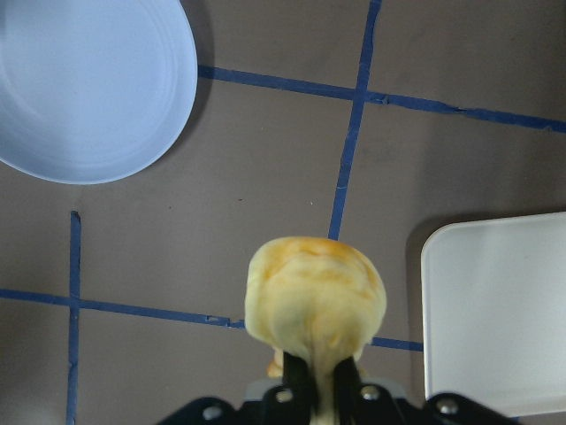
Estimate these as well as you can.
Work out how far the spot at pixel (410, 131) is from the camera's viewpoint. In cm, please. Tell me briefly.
About 37.0 cm from the camera.

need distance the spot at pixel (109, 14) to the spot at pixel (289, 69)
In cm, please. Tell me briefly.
15.8 cm

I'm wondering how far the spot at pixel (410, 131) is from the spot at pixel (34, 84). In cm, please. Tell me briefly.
Somewhere around 33.3 cm.

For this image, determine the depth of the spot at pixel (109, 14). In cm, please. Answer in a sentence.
The depth is 34.4 cm.

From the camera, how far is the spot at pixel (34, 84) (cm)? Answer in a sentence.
I'd estimate 35.6 cm.

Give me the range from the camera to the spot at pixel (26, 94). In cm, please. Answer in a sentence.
I'd estimate 35.7 cm.

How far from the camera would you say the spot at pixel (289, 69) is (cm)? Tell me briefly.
35.7 cm from the camera.

